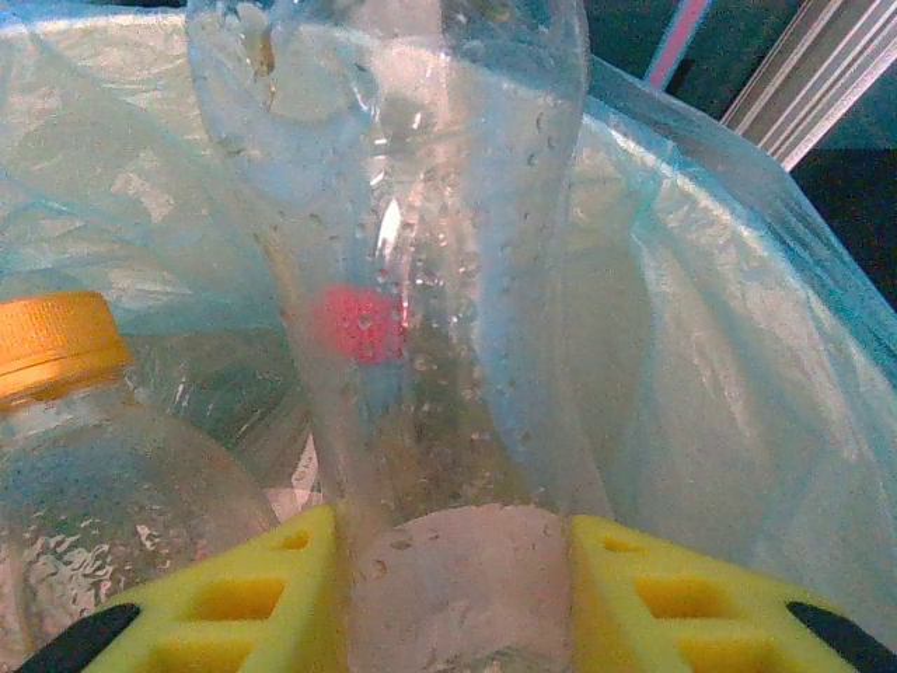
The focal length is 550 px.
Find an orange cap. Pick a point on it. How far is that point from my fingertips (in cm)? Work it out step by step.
Where the fingertips would meet: at (458, 546), depth ≈ 9.3 cm
Orange cap: at (60, 337), depth ≈ 10.0 cm
Forward = object depth - fingertip depth = 10.0 - 9.3 = 0.7 cm
Right of the fingertips ≈ -7.3 cm
Down from the fingertips ≈ -3.6 cm
Distance = sqrt(forward^2 + right^2 + down^2) = sqrt(0.7^2 + (-7.3)^2 + (-3.6)^2) = 8.2 cm
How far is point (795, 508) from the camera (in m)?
0.106
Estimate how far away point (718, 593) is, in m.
0.068
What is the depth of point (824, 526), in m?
0.101
